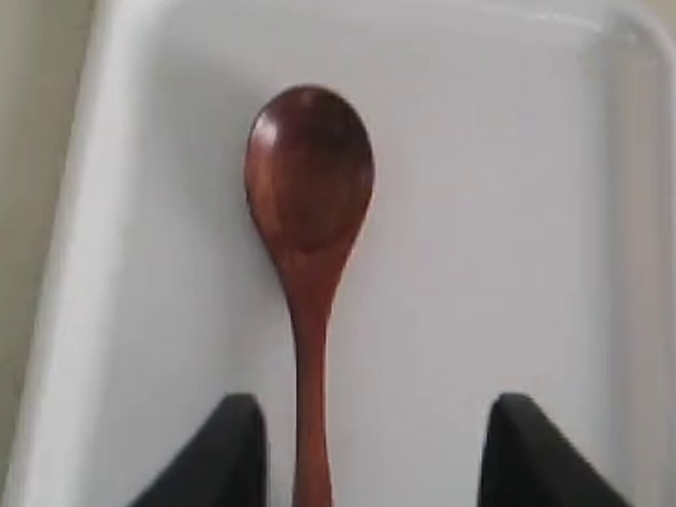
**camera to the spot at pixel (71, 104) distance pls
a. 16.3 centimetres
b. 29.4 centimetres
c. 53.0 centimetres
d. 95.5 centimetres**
b

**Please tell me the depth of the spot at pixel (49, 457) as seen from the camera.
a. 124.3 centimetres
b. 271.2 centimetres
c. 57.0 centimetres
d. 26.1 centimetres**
d

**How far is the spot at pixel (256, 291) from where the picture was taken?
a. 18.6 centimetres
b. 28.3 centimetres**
b

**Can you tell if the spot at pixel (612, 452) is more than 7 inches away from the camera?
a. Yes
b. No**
a

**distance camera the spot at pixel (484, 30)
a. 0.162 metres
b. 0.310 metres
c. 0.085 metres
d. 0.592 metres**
b

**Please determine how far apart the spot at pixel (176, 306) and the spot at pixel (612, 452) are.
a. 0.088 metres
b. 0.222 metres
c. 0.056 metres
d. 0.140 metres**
d

